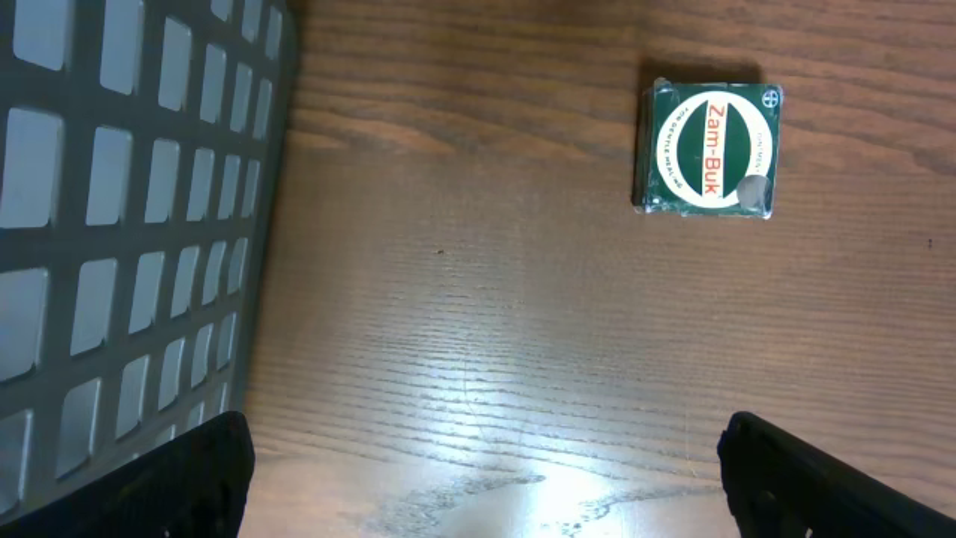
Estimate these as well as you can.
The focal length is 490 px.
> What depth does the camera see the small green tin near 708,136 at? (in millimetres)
232
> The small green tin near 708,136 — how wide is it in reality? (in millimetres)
65
